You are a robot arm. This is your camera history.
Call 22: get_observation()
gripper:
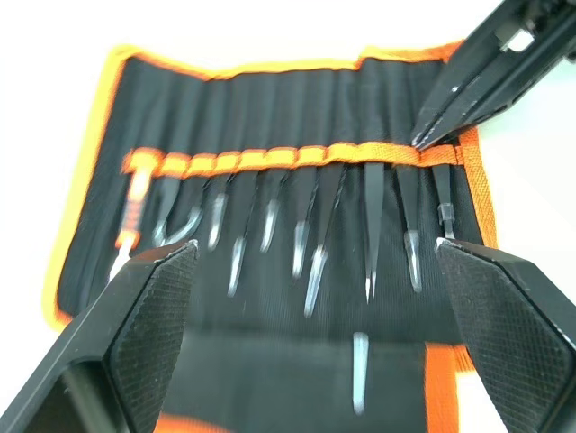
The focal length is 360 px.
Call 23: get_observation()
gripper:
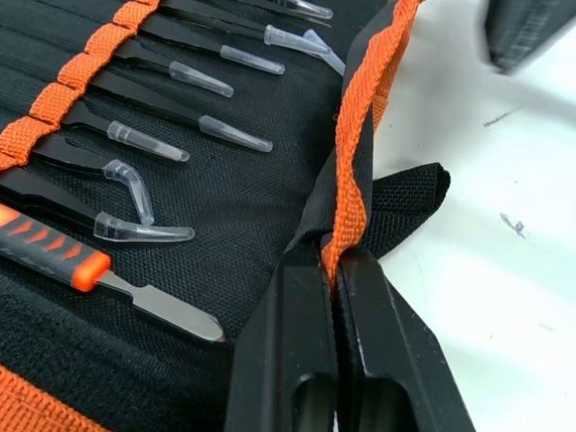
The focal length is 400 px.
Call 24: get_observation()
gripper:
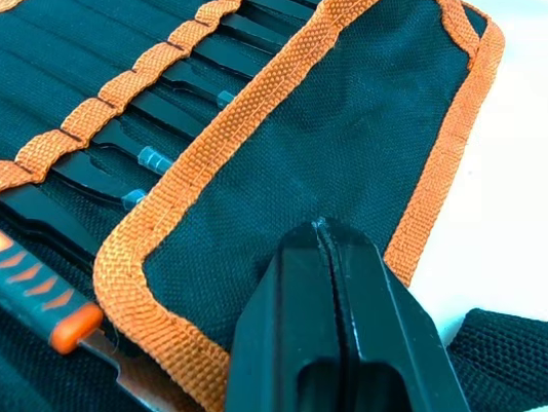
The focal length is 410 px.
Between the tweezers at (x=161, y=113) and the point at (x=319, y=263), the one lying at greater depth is the tweezers at (x=161, y=113).
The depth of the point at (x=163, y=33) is 134 millimetres.
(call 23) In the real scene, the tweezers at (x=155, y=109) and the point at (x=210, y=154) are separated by 25 millimetres, point to point.
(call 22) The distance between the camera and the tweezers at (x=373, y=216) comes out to 164 millimetres.
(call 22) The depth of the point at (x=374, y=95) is 187 millimetres.
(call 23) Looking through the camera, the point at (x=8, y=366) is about 81 millimetres away.
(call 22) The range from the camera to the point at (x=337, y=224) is 167 millimetres.
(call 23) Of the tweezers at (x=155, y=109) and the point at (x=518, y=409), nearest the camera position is the point at (x=518, y=409).
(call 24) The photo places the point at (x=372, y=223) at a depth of 104 millimetres.
